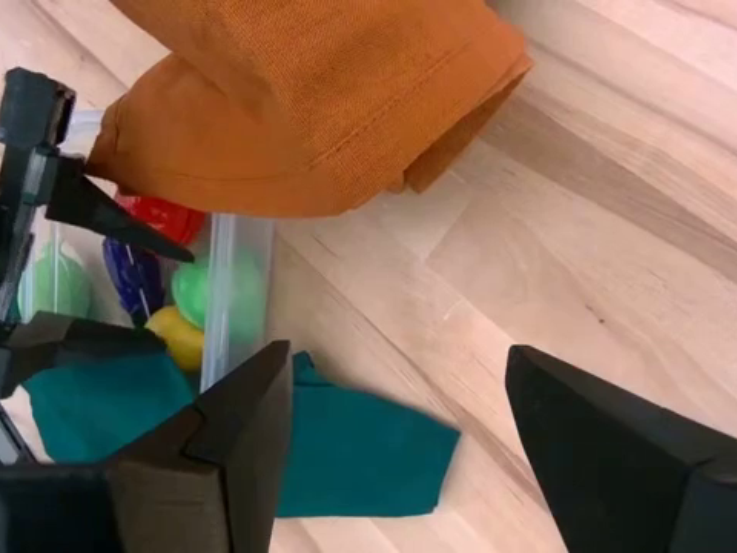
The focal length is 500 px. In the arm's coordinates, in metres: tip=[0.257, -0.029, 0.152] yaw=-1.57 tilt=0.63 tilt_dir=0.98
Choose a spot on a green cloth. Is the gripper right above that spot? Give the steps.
Green cloth: pixel (370, 447)
Where the gripper would land: (540, 314)
Gap right in the picture ≈ -0.089 m
Gap up in the picture ≈ -0.080 m
Picture right, in the arm's axes = (cos(yaw), sin(yaw)) = (cos(-1.57), sin(-1.57)) = (0.001, -1.000)
Picture up, in the arm's axes = (-sin(yaw), cos(yaw)) = (1.000, 0.001)
Move = gap right · picture right + gap up · picture up = -0.089 · (0.001, -1.000) + (-0.080) · (1.000, 0.001) = (-0.080, 0.089) m
New position = tip + move = (0.257, -0.029) + (-0.080, 0.089) = (0.177, 0.060) m
Distance to move = √((-0.080)² + 0.089²) = 0.120 m
Lined up (within 0.02 m)? 0.120 ≥ 0.02, so no
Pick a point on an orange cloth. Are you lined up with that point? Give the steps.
Orange cloth: pixel (315, 102)
Where the gripper would land: (540, 314)
Gap right in the picture ≈ -0.014 m
Gap up in the picture ≈ 0.057 m
Picture right, in the arm's axes = (cos(yaw), sin(yaw)) = (cos(-1.57), sin(-1.57)) = (0.001, -1.000)
Picture up, in the arm's axes = (-sin(yaw), cos(yaw)) = (1.000, 0.001)
Move = gap right · picture right + gap up · picture up = -0.014 · (0.001, -1.000) + 0.057 · (1.000, 0.001) = (0.057, 0.014) m
New position = tip + move = (0.257, -0.029) + (0.057, 0.014) = (0.314, -0.015) m
Distance to move = √(0.057² + 0.014²) = 0.059 m
Lined up (within 0.02 m)? 0.059 ≥ 0.02, so no
